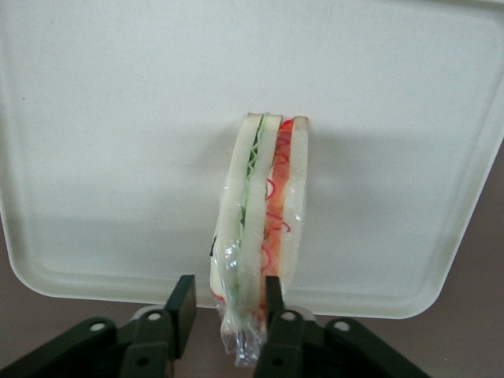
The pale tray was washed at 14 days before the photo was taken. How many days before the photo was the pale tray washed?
It was washed 14 days before the photo.
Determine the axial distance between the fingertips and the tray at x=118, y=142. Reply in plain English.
Roughly 3.2 inches.
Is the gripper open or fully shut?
The gripper is open, with a gap between its fingers.
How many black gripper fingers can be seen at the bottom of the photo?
There are two black gripper fingers.
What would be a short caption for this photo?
Robot gripper reaching for a wrapped sandwich
